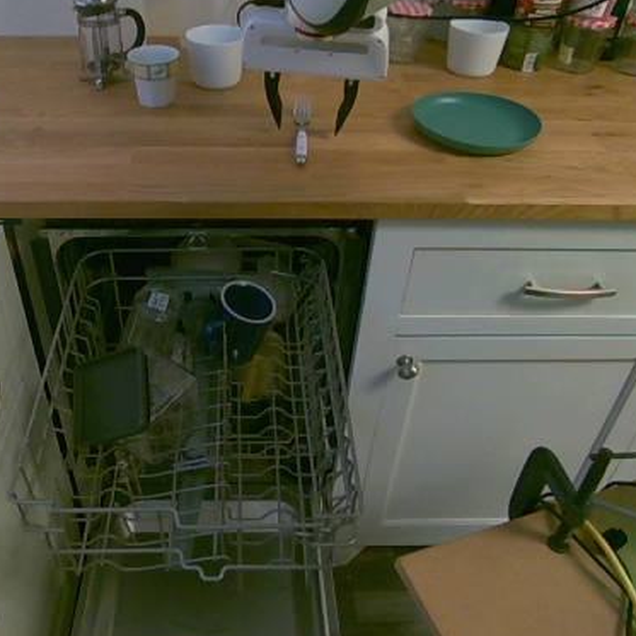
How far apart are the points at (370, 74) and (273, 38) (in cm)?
13.7
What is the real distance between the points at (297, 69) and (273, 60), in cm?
3.4
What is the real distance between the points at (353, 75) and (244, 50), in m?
0.151
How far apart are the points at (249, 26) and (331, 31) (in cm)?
19.8
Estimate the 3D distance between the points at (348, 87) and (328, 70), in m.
0.041
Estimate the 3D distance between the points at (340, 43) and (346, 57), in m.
0.020
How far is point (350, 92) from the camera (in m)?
0.935
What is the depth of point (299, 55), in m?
0.904
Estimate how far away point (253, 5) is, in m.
0.883
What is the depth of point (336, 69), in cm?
90.6
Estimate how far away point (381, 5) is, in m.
0.730
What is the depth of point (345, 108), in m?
0.954
